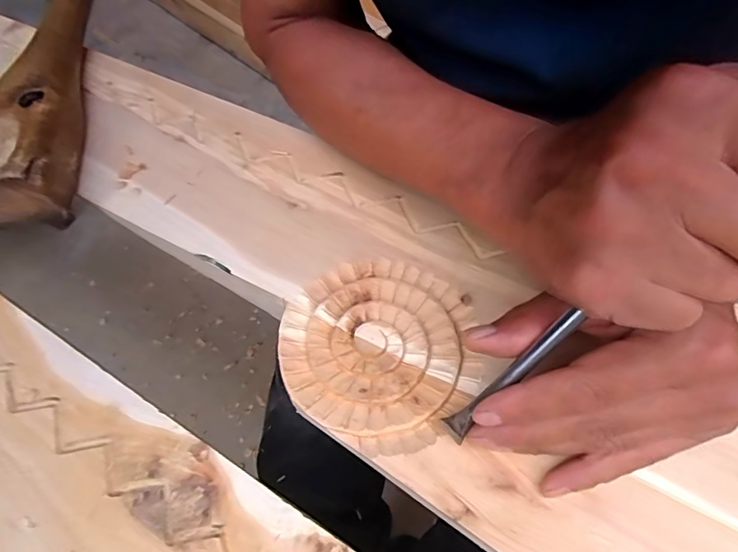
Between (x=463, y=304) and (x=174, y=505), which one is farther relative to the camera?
(x=463, y=304)

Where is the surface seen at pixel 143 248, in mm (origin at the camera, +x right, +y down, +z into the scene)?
(-523, -62, 1099)

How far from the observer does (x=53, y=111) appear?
338mm

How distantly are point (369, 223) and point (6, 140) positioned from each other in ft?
0.820

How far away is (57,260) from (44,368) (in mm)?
939

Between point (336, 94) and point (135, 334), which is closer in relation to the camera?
point (336, 94)

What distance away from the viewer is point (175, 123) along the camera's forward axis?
37.9 centimetres

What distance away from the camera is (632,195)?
0.509 ft

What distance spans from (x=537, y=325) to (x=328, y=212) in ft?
0.546

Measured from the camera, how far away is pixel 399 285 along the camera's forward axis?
0.983 ft

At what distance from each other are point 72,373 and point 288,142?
216 mm

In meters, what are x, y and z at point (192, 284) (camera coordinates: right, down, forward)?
(-0.376, 0.019, 1.005)

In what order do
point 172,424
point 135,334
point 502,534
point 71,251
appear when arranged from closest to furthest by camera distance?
point 502,534 < point 172,424 < point 135,334 < point 71,251

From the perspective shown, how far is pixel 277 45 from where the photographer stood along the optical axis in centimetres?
33.2

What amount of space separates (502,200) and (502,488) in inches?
5.72

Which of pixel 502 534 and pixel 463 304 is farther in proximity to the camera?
pixel 463 304

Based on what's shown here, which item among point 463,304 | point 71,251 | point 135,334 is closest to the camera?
point 463,304

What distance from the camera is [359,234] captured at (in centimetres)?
31.9

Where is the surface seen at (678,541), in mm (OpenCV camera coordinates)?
(150, 129, 228)

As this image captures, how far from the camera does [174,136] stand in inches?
14.63

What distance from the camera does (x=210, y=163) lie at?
0.358 m

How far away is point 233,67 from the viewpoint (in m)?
1.414

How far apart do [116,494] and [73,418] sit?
53 mm
